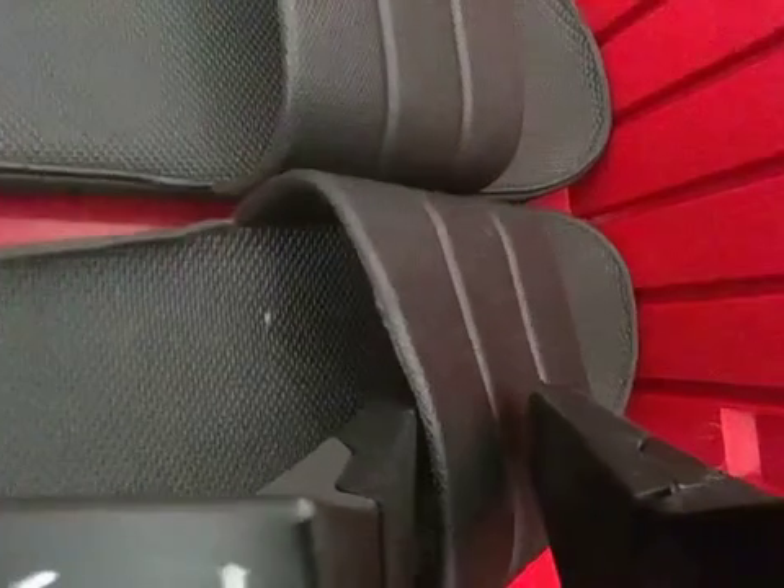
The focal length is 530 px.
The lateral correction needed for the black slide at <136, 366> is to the left.
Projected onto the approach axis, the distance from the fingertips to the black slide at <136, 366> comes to 14 millimetres.
